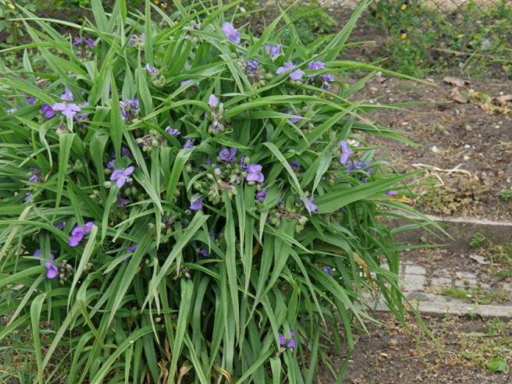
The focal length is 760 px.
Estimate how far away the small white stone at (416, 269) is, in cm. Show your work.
Opposite edges: (405, 268), (426, 270)
True span ≈ 11.0 cm
Span in pixels = √((426 - 405)² + (270 - 268)²) = 21 px
Distance = focal length · true span / span in pixels = 760 · 11.0 / 21 = 398.1 cm
